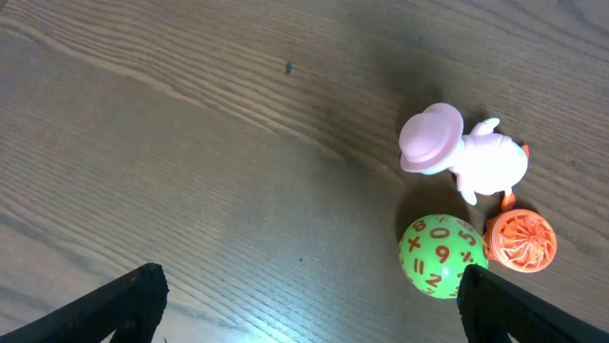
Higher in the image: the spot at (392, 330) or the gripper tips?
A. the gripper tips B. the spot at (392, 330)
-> A. the gripper tips
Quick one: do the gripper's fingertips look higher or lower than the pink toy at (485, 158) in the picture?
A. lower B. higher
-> A. lower
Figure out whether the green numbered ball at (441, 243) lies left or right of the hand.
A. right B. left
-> A. right
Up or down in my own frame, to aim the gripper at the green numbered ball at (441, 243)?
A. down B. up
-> A. down
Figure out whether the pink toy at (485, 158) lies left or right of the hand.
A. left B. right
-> B. right
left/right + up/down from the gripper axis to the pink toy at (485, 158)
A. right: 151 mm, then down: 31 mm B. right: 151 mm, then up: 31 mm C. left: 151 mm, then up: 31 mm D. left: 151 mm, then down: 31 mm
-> A. right: 151 mm, then down: 31 mm
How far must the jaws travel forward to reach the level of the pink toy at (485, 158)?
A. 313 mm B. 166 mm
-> B. 166 mm
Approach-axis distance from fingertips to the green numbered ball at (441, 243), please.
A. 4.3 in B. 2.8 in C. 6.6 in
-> A. 4.3 in
